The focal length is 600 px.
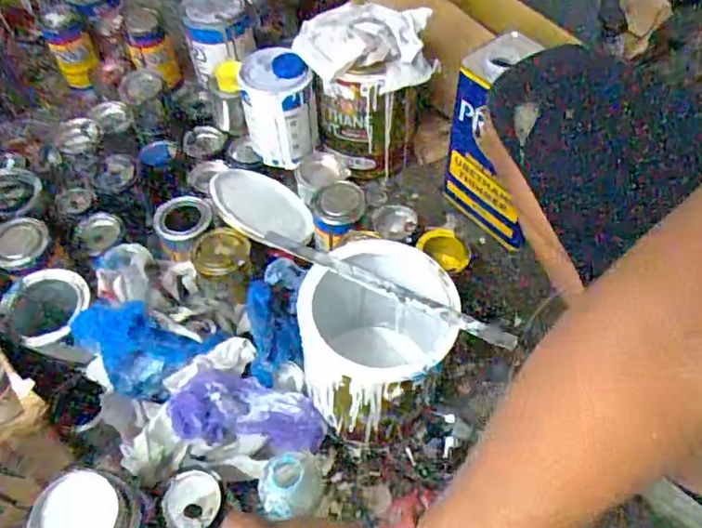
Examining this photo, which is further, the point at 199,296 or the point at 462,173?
the point at 462,173

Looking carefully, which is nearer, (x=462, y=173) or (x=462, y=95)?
(x=462, y=95)

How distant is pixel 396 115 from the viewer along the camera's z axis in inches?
34.11

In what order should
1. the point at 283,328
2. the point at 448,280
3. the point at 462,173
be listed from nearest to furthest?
the point at 448,280
the point at 283,328
the point at 462,173

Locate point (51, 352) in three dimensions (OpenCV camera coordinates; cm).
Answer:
(-34.6, 10.3, 69.5)

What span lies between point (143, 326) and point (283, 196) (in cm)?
28.6

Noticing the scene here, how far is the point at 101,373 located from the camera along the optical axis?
27.88 inches

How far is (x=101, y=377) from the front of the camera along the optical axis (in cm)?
70.9

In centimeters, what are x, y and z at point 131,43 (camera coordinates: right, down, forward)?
(-37.3, -37.5, 102.2)

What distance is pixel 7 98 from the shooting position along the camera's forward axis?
1019 mm

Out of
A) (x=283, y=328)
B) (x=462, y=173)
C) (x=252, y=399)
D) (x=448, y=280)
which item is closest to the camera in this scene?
(x=448, y=280)

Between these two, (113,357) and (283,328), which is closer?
(113,357)

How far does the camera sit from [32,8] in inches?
41.44

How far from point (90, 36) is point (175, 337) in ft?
2.09

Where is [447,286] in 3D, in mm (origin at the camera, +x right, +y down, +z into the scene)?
(103, 24, 644)

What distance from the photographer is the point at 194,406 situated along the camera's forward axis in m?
0.68

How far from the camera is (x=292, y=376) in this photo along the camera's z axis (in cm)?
78.0

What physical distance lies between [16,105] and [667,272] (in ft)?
3.50

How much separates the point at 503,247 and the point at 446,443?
309mm

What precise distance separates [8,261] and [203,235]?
239 millimetres

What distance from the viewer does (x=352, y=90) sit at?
822 mm

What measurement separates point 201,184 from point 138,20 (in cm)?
35.7

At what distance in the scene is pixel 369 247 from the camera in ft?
2.14
